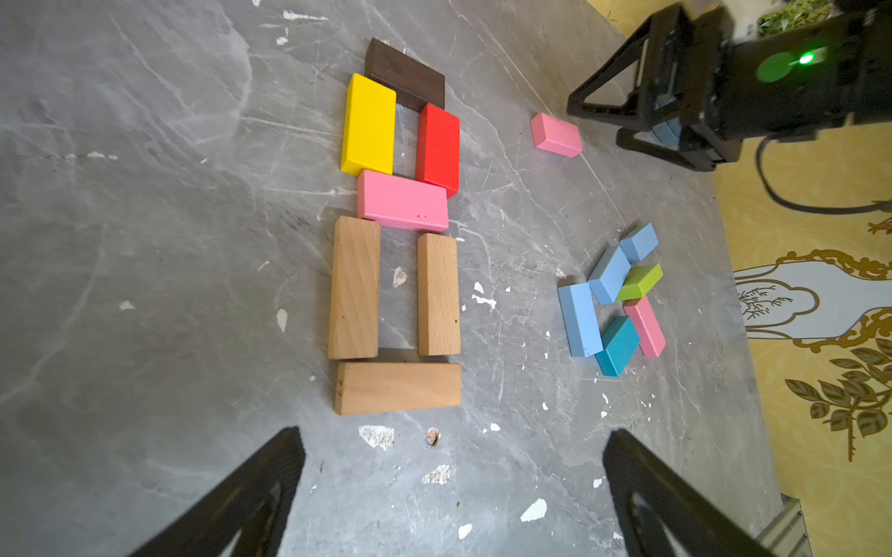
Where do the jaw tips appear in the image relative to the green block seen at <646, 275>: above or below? below
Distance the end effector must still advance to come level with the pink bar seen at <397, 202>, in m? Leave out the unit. 0.133
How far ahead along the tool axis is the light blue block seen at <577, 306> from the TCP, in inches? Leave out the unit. 6.8
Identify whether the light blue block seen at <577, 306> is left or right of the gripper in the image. right
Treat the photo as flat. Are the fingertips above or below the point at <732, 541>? above
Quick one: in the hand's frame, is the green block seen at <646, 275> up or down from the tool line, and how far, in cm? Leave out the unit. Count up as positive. -6.6
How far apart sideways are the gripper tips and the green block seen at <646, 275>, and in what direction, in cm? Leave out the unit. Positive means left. -20.7
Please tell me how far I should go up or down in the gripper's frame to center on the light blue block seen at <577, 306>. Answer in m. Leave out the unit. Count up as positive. -0.066
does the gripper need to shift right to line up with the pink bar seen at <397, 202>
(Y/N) N
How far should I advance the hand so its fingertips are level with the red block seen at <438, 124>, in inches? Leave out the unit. 7.4
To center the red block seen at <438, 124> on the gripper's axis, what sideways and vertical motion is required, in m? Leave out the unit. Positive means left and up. [0.008, 0.073]
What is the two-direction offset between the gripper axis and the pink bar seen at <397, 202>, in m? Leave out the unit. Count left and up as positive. [0.032, 0.034]
